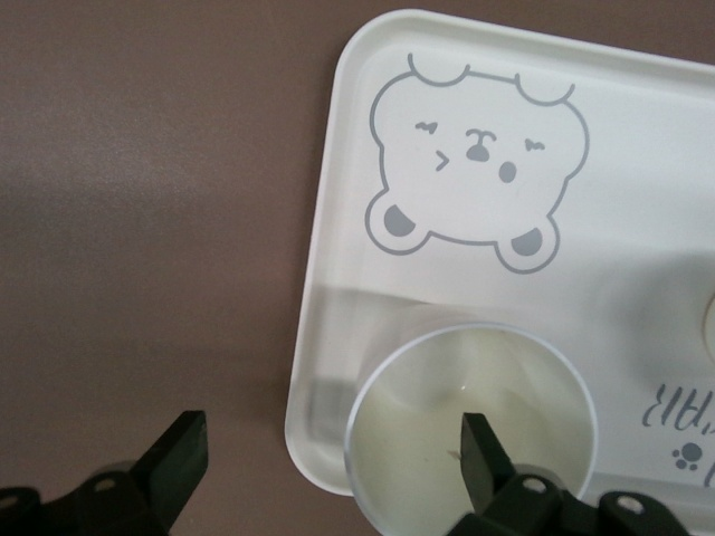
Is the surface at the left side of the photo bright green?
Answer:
No, the surface at the left side is brown.
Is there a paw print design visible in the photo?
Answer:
Yes, a small grey paw print is visible near the right edge.
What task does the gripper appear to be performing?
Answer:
Possibly reaching for a cup of pale liquid
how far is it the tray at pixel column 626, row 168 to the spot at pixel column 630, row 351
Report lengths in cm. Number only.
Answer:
9.0
